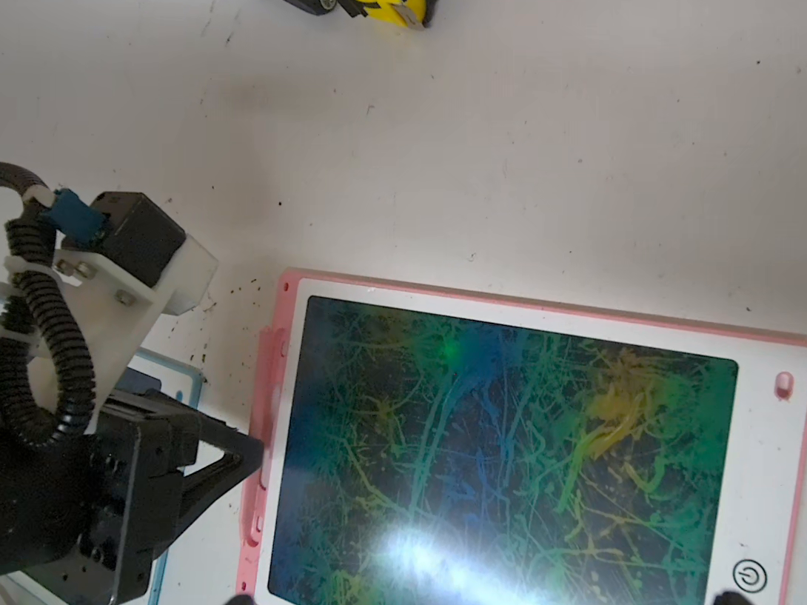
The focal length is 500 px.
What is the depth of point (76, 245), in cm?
20.7
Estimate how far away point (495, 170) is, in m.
0.261
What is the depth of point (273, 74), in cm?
31.5
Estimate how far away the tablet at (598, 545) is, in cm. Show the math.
Actual size ≈ 28.0 cm
Edge pixels: (251, 499), (786, 571)
Apparent size = √((786 − 251)² + (571 − 499)²) = 540 px
Depth = focal length × actual size / apparent size = 500 × 28.0 / 540 = 25.9 cm
